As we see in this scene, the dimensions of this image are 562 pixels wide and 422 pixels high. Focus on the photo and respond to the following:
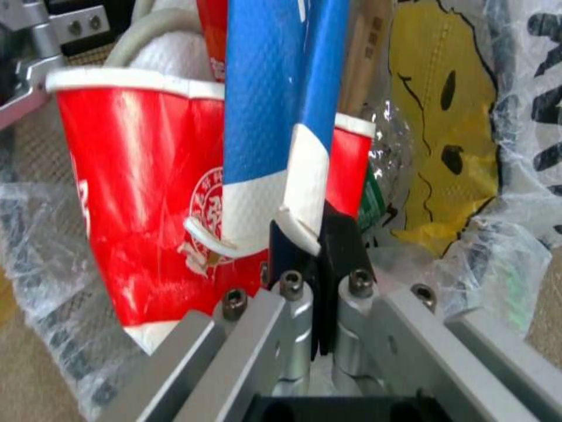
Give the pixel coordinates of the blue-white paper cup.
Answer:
[274,118]

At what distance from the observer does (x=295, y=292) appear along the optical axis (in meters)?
0.092

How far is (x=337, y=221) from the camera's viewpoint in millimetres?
123
